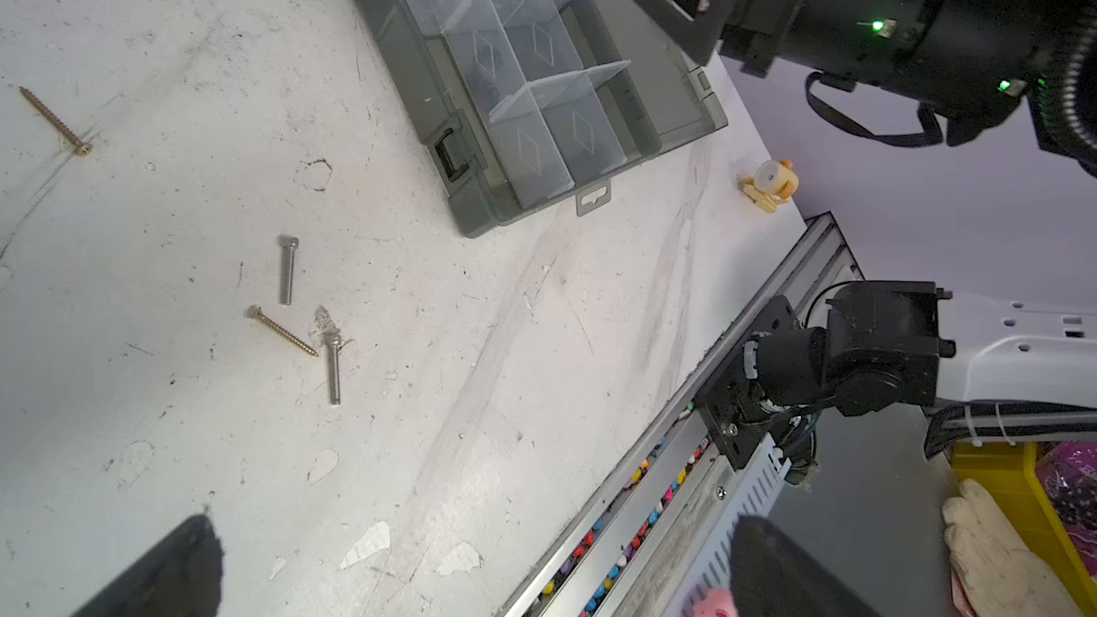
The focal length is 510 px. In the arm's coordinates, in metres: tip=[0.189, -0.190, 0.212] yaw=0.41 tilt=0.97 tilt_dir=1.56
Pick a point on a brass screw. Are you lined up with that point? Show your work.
Brass screw: at (82, 146)
Where the gripper would land if lowered vertically: (267, 507)
Offset right in the image ≈ -0.108 m
Offset up in the image ≈ 0.152 m
Image right, in the arm's axes = (cos(yaw), sin(yaw)) = (cos(0.41), sin(0.41)) = (0.917, 0.399)
Image up, in the arm's axes = (-sin(yaw), cos(yaw)) = (-0.399, 0.917)
Move = offset right · image right + offset up · image up = -0.108 · (0.917, 0.399) + 0.152 · (-0.399, 0.917) = (-0.160, 0.096) m
Goal = tip + move = (0.189, -0.190) + (-0.160, 0.096) = (0.029, -0.094) m
Length of the move = √((-0.160)² + 0.096²) = 0.187 m
Lined up (within 0.02 m)? 0.187 ≥ 0.02, so no
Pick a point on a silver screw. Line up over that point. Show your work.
Silver screw: at (290, 241)
Where the gripper would land if lowered vertically: (267, 507)
Offset right in the image ≈ -0.008 m (measured parallel to the ground, though from here the point appears right of the landing spot)
Offset up in the image ≈ 0.128 m
Image right, in the arm's axes = (cos(yaw), sin(yaw)) = (cos(0.41), sin(0.41)) = (0.917, 0.399)
Image up, in the arm's axes = (-sin(yaw), cos(yaw)) = (-0.399, 0.917)
Move = offset right · image right + offset up · image up = -0.008 · (0.917, 0.399) + 0.128 · (-0.399, 0.917) = (-0.058, 0.114) m
Goal = tip + move = (0.189, -0.190) + (-0.058, 0.114) = (0.131, -0.076) m
Length of the move = √((-0.058)² + 0.114²) = 0.128 m
Lined up already (within 0.02 m)? 0.128 ≥ 0.02, so no
